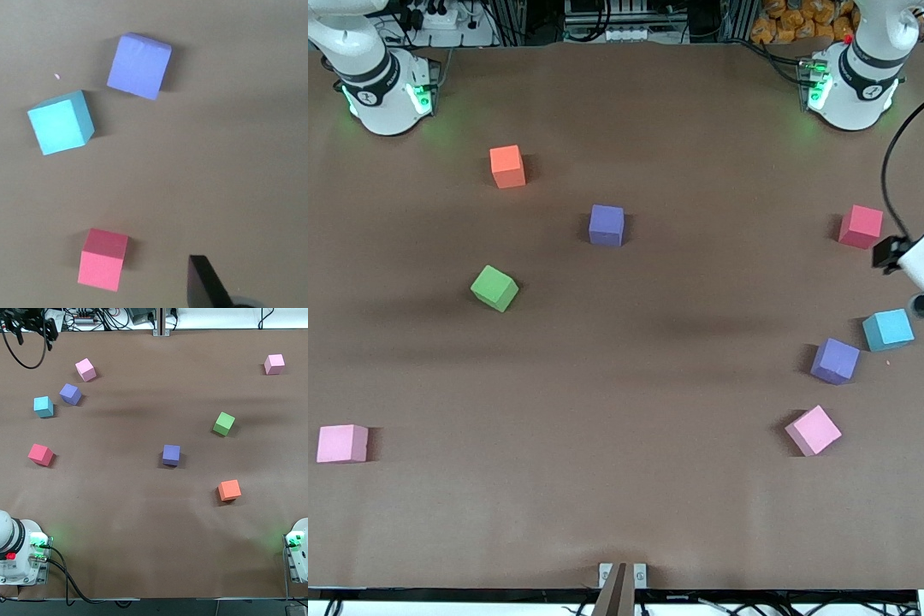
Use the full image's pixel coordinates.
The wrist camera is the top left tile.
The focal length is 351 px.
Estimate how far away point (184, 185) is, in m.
0.504
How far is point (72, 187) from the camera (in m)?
0.533
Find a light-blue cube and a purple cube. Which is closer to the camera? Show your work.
Light-blue cube: at (59, 124), depth: about 43.7 cm
Purple cube: at (139, 65), depth: about 39.6 cm
Compare the depths: 39.6 < 43.7
Closer: purple cube
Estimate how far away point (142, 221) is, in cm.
53.5
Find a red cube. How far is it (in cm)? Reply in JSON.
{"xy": [105, 259], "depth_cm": 50.0}
